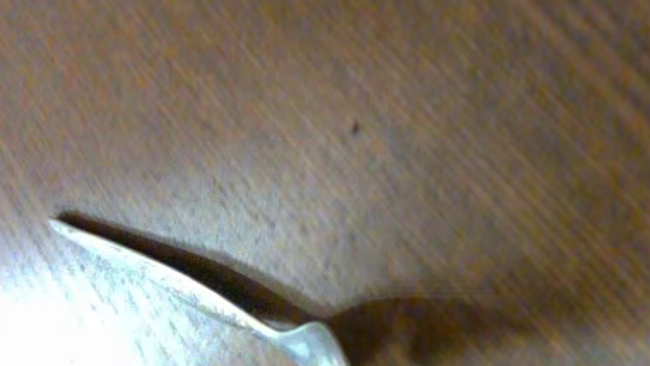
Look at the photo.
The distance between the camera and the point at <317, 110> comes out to 103 mm.
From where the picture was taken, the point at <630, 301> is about 76 mm away.
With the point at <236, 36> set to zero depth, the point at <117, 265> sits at 41 mm.
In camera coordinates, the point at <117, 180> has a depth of 145 mm.
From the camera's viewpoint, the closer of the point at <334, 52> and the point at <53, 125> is the point at <334, 52>.
